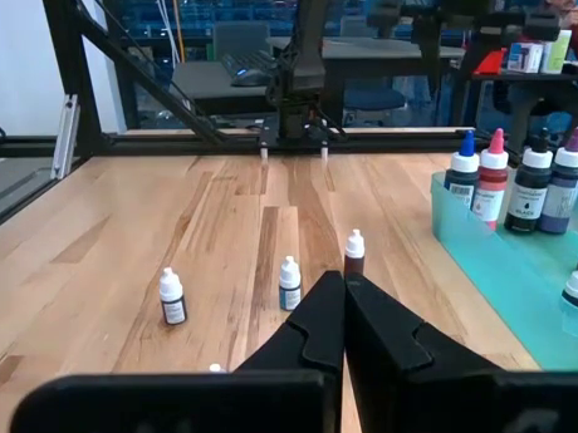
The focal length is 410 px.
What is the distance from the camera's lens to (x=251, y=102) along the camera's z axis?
3.238 ft

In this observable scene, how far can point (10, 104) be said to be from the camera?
2.303 metres

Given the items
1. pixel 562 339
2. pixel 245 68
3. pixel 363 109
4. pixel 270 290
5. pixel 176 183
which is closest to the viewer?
pixel 562 339

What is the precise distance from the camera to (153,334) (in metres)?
0.329

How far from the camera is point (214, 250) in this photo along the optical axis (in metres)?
0.445

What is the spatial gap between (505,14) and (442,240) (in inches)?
9.14

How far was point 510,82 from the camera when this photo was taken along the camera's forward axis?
82.12 inches

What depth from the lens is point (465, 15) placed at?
38.3 cm

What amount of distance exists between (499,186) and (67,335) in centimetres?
43.1

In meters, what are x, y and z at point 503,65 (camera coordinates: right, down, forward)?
(1.168, -0.822, 2.169)

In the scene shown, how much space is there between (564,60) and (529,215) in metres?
2.283

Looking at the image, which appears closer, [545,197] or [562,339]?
[562,339]

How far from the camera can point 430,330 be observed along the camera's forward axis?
70 millimetres

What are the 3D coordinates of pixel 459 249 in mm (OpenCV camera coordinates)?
(172, 33, 404)

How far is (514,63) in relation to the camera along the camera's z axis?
214.5cm

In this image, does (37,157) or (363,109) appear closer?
(37,157)

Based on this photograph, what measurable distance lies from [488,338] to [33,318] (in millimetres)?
374

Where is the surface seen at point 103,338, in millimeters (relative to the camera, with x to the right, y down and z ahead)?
(-146, 96, 326)

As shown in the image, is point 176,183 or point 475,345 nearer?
point 475,345

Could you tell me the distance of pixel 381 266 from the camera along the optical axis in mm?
410

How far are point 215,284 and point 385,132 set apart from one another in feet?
1.778

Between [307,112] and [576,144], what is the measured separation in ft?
1.371

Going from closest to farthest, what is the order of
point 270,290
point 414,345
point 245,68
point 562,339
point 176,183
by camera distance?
point 414,345
point 562,339
point 270,290
point 176,183
point 245,68
